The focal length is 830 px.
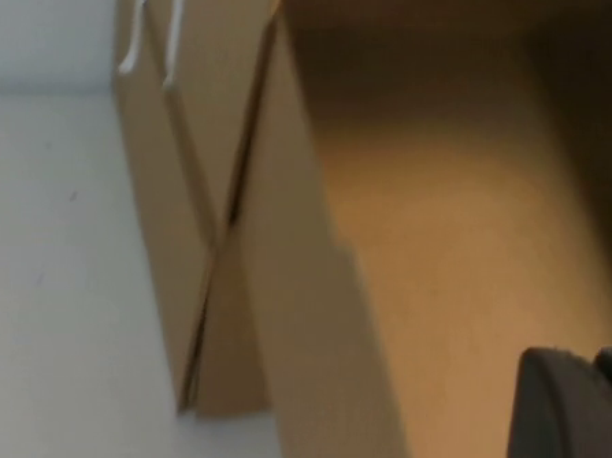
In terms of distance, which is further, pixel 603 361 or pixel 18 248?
pixel 18 248

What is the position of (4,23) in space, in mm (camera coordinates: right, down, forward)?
(-206, -141, 567)

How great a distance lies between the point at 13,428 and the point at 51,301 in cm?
8.9

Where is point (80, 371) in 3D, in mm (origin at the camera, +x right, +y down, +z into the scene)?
(-130, 82, 477)

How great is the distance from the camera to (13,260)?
52.3 centimetres

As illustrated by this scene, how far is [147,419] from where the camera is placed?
0.461m

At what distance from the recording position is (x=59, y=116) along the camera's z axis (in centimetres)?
62.6

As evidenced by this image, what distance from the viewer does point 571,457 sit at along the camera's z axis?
0.088 meters

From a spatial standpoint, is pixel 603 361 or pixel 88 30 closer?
pixel 603 361

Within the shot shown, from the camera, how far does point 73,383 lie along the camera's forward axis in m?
0.470

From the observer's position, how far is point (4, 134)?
1.971ft

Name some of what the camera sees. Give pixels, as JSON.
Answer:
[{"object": "shoe box", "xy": [382, 239]}]

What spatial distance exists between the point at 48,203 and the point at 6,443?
0.603ft

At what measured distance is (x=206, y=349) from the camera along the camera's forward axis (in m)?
0.417

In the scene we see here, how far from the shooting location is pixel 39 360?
477 millimetres

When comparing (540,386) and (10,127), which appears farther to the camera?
(10,127)

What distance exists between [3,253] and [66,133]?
0.409 ft

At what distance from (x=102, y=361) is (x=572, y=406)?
418 millimetres
